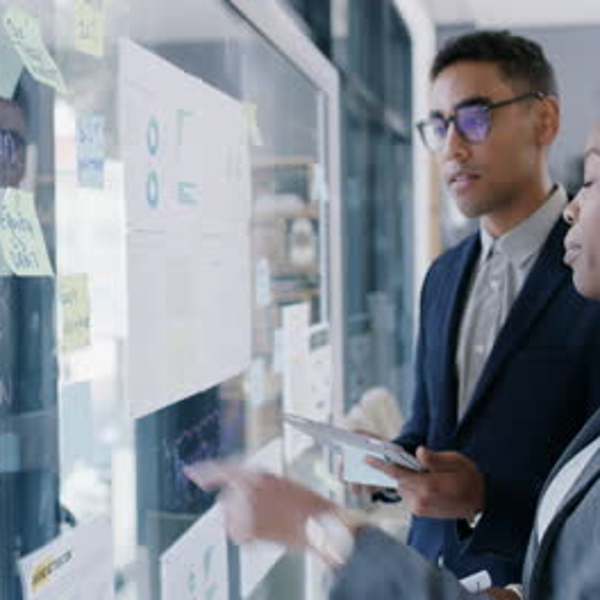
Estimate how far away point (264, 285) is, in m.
2.12
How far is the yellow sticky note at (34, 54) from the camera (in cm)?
105.8
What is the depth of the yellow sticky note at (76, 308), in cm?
117.4
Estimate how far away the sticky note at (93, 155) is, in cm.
121.1
